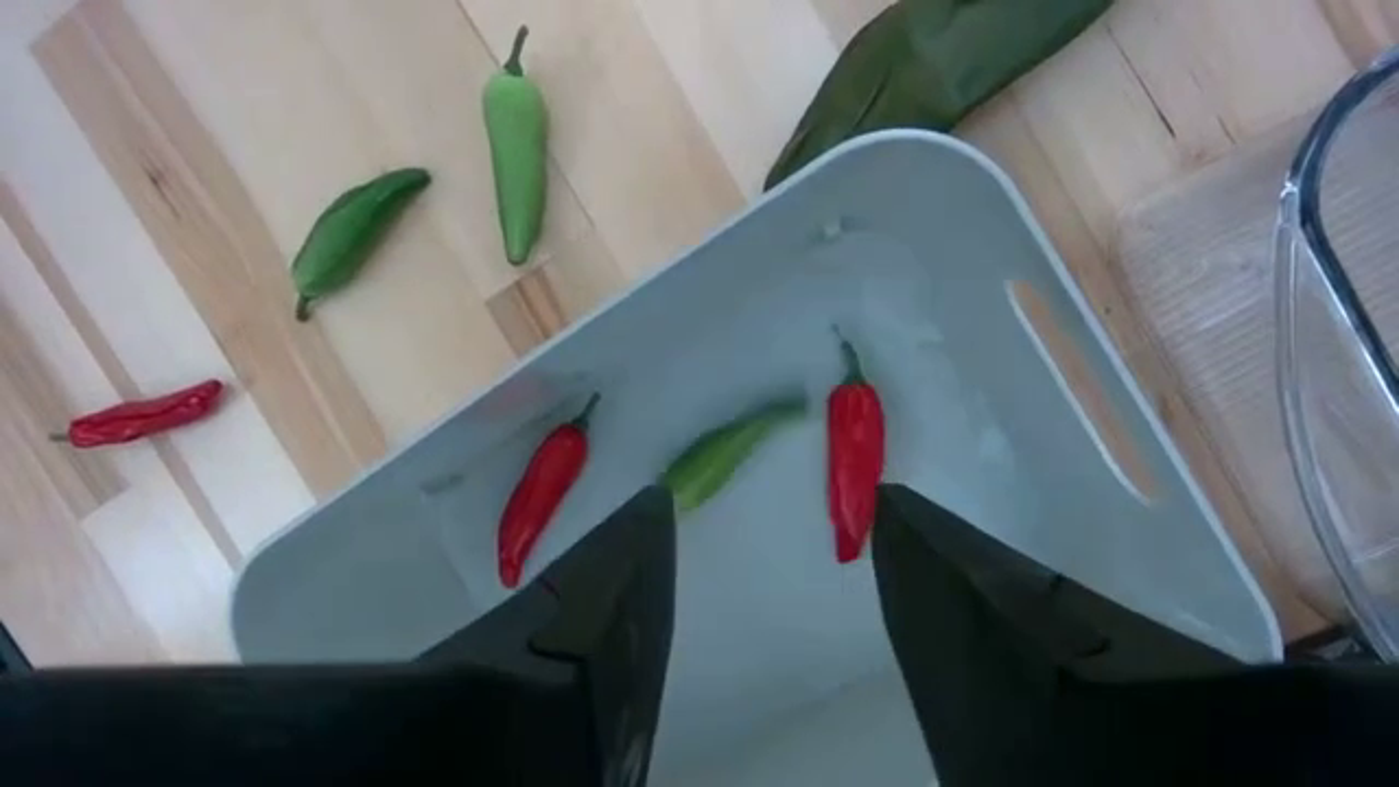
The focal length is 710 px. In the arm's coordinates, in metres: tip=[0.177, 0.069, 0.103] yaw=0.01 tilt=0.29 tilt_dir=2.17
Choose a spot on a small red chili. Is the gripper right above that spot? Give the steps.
Small red chili: pixel (853, 405)
Where the gripper would land: (802, 420)
Gap right in the picture ≈ 0.014 m
Gap up in the picture ≈ 0.006 m
Picture right, in the arm's axes = (cos(yaw), sin(yaw)) = (cos(0.01), sin(0.01)) = (1.000, 0.010)
Picture up, in the arm's axes = (-sin(yaw), cos(yaw)) = (-0.010, 1.000)
Move = gap right × picture right + gap up × picture up = 0.014 × (1.000, 0.010) + 0.006 × (-0.010, 1.000) = (0.014, 0.006) m
Goal = tip + move = (0.177, 0.069) + (0.014, 0.006) = (0.191, 0.075) m
Length of the move = √(0.014² + 0.006²) = 0.015 m
Lined up (within 0.02 m)? 0.015 < 0.02, so yes
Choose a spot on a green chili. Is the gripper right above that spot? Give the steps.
Green chili: pixel (353, 228)
Where the gripper would land: (802, 420)
Gap right in the picture ≈ -0.136 m
Gap up in the picture ≈ 0.057 m
Picture right, in the arm's axes = (cos(yaw), sin(yaw)) = (cos(0.01), sin(0.01)) = (1.000, 0.010)
Picture up, in the arm's axes = (-sin(yaw), cos(yaw)) = (-0.010, 1.000)
Move = gap right × picture right + gap up × picture up = -0.136 × (1.000, 0.010) + 0.057 × (-0.010, 1.000) = (-0.137, 0.056) m
Goal = tip + move = (0.177, 0.069) + (-0.137, 0.056) = (0.040, 0.125) m
Length of the move = √((-0.137)² + 0.056²) = 0.148 m
Lined up (within 0.02 m)? 0.148 ≥ 0.02, so no
